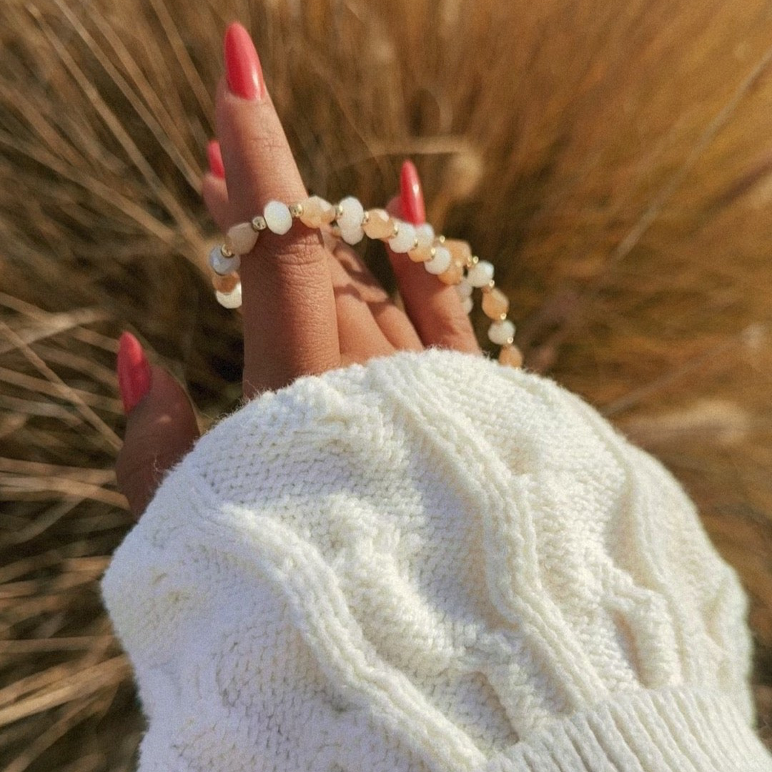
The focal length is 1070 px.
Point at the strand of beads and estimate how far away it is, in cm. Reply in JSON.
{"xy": [374, 228], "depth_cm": 20.8}
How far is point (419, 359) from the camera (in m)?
0.179
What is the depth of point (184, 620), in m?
0.172
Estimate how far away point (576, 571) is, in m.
0.169
